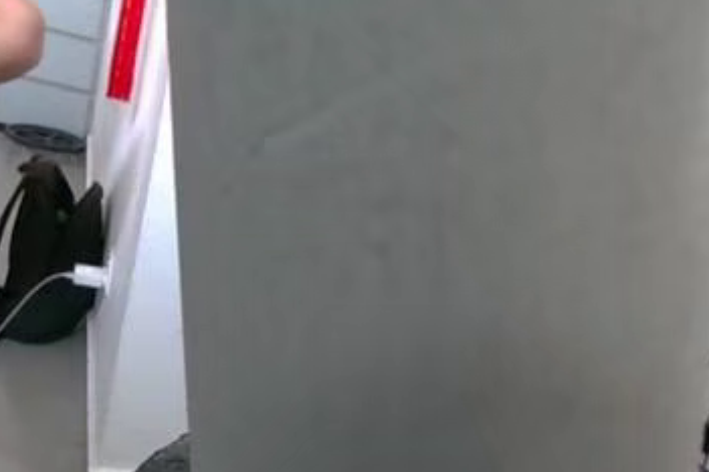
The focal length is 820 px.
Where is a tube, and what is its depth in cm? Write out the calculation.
Position in the image: (433, 364)
Endpoints: (186, 363), (703, 363)
Size in pixels = 703 - 186 = 517 px
Actual size ≈ 3.6 cm
Depth = focal length · actual size / size in pixels = 820 · 3.6 / 517 = 5.7 cm
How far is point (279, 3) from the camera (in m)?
0.052
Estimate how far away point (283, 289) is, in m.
0.054
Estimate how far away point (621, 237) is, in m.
0.053
